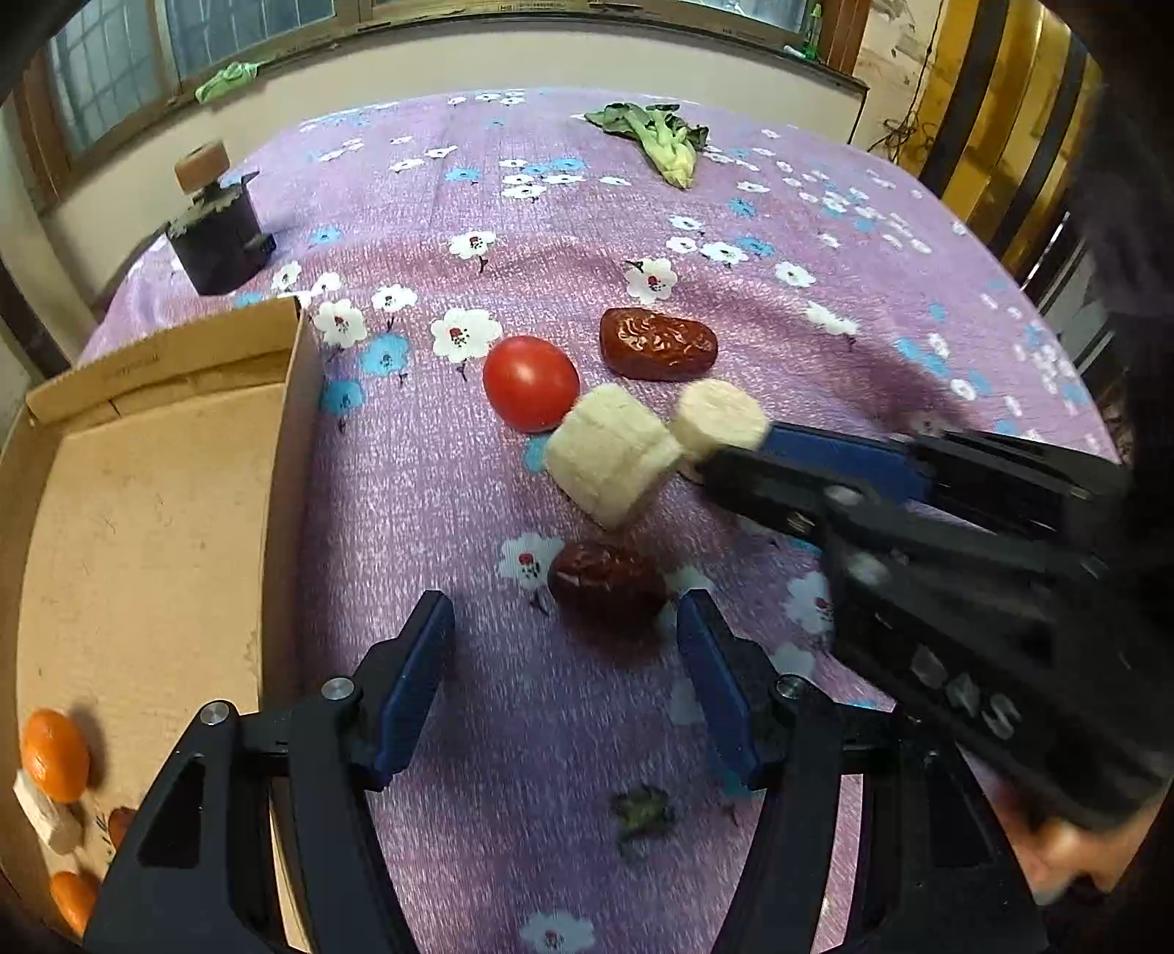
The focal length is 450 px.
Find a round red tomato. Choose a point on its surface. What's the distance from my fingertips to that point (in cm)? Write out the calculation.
Where the fingertips would meet: pixel (563, 600), depth ≈ 13.1 cm
Round red tomato: pixel (529, 382), depth ≈ 13.6 cm
Forward = object depth − fingertip depth = 13.6 − 13.1 = 0.5 cm
Right of the fingertips ≈ -1.1 cm
Down from the fingertips ≈ -6.5 cm
Straight-line distance = √(forward² + right² + down²) = √(0.5² + (-1.1)² + (-6.5)²) = 6.6 cm
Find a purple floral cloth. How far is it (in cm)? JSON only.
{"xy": [807, 243], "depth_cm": 23.8}
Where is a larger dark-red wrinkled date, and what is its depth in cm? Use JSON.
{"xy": [656, 343], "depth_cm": 15.0}
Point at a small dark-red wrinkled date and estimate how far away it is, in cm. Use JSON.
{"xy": [604, 587], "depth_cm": 11.4}
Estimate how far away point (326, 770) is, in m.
0.053
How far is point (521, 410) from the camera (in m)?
0.140
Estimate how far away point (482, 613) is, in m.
0.124
